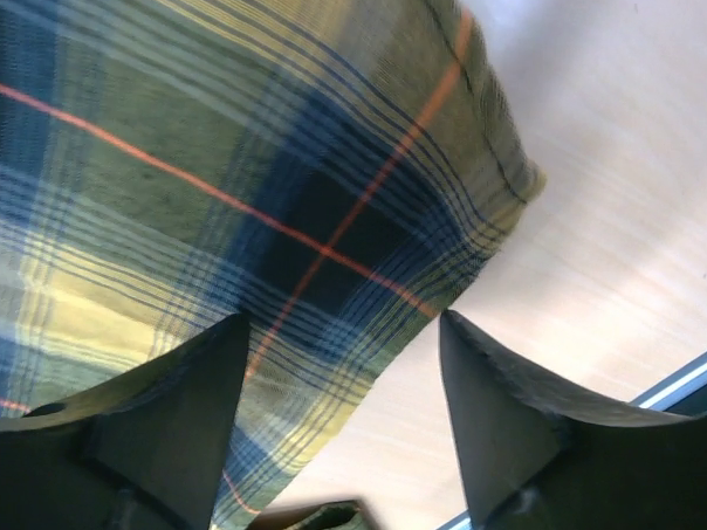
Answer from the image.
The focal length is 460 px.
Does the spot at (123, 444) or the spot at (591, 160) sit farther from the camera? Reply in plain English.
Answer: Given the spot at (123, 444) and the spot at (591, 160), the farther one from the lens is the spot at (591, 160).
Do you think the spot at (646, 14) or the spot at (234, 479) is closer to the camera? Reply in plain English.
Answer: Between the spot at (646, 14) and the spot at (234, 479), the one that comes first in depth is the spot at (646, 14).
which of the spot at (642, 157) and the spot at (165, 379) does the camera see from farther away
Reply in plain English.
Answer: Ranking the spot at (642, 157) and the spot at (165, 379) by depth, the farther comes out as the spot at (642, 157).
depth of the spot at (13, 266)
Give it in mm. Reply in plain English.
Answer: Seen from the camera, the spot at (13, 266) lies at a depth of 143 mm.
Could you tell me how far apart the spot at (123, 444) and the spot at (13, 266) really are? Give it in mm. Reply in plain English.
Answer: The real-world distance between the spot at (123, 444) and the spot at (13, 266) is approximately 105 mm.
